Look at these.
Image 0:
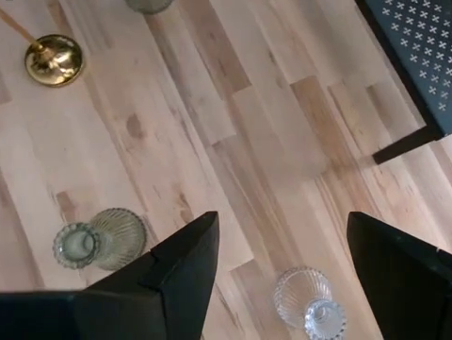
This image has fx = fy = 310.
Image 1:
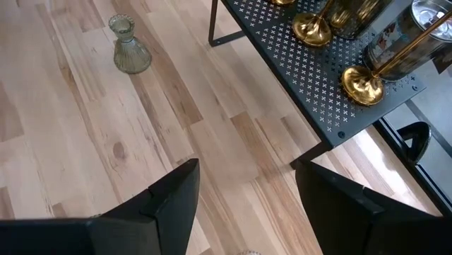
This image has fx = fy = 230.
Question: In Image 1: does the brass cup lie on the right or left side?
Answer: right

